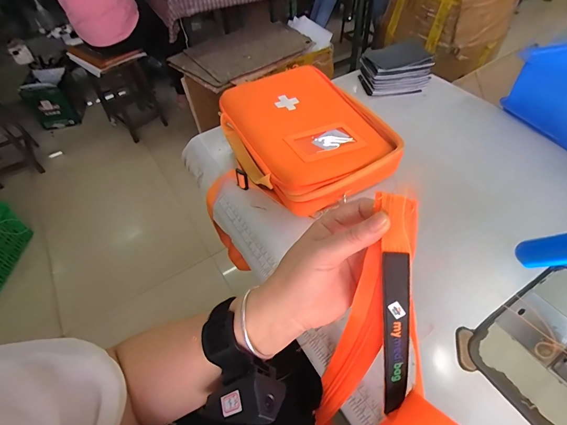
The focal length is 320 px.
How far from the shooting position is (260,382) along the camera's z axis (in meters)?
0.249

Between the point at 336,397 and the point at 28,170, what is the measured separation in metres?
2.473

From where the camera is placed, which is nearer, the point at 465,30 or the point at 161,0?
the point at 161,0

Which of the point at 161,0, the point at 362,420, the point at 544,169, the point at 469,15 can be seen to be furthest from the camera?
the point at 469,15

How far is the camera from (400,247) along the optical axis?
0.221m

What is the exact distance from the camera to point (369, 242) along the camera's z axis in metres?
0.228

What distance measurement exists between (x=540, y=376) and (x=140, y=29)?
1.923 metres

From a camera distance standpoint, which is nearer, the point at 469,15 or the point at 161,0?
the point at 161,0

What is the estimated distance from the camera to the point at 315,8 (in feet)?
6.921

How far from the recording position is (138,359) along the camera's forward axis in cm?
31.3

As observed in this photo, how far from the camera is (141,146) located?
2193 millimetres

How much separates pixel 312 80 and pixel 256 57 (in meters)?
1.077

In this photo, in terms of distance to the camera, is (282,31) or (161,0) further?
(282,31)

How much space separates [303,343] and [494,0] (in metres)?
2.069

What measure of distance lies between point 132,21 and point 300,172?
162.8 centimetres

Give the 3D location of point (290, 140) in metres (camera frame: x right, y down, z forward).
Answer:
(0.010, -0.101, 0.451)

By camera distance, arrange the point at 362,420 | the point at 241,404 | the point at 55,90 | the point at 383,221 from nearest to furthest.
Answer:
the point at 383,221 → the point at 241,404 → the point at 362,420 → the point at 55,90

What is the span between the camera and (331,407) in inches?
13.55

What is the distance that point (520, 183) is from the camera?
0.584 m

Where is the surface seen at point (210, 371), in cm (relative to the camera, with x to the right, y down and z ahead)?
(-6.5, 14.2, 28.8)

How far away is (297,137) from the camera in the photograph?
1.501ft

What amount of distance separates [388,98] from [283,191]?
1.167ft

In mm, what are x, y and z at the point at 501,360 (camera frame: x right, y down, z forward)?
(215, 147, 318)
